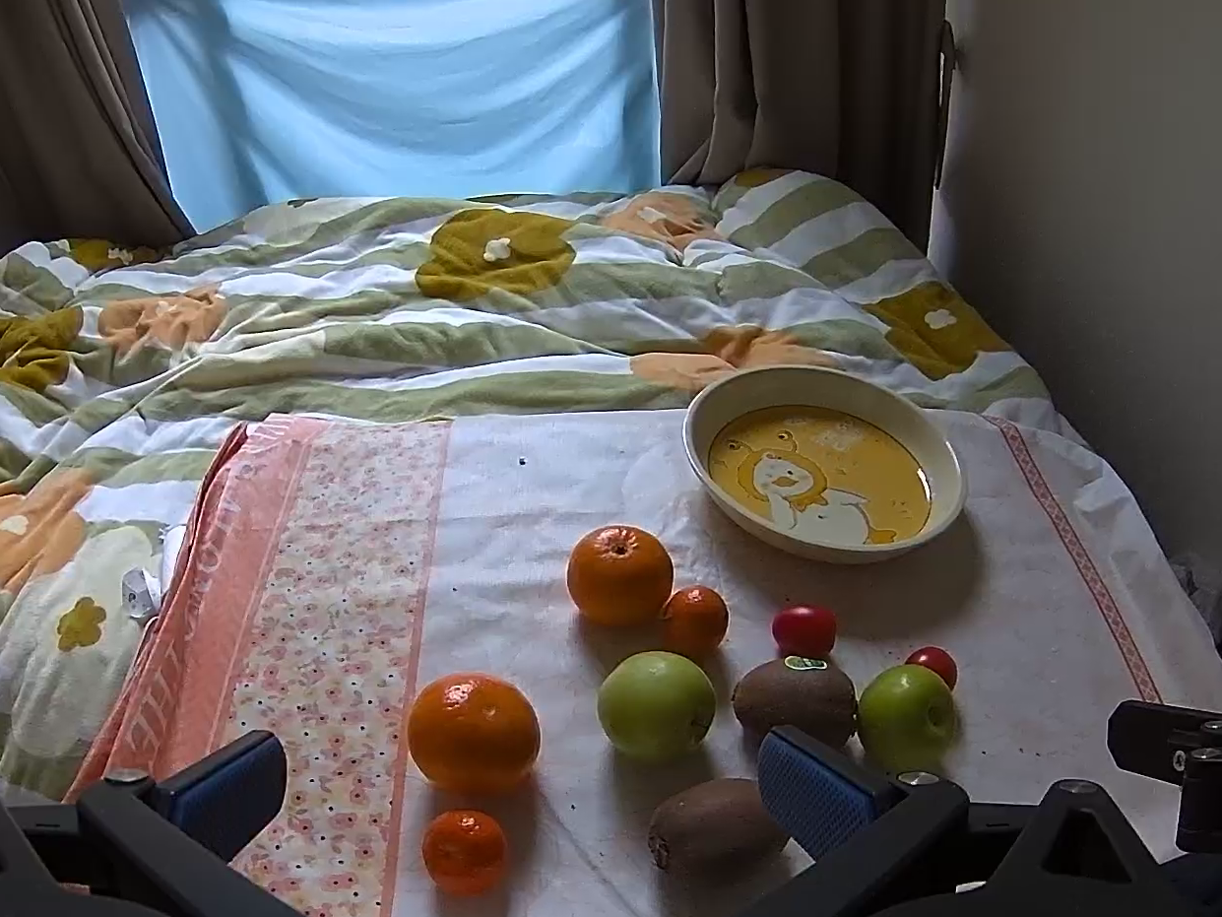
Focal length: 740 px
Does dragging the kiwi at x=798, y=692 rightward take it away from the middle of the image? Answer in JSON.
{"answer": "yes"}
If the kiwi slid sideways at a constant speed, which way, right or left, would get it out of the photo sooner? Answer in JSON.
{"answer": "right"}
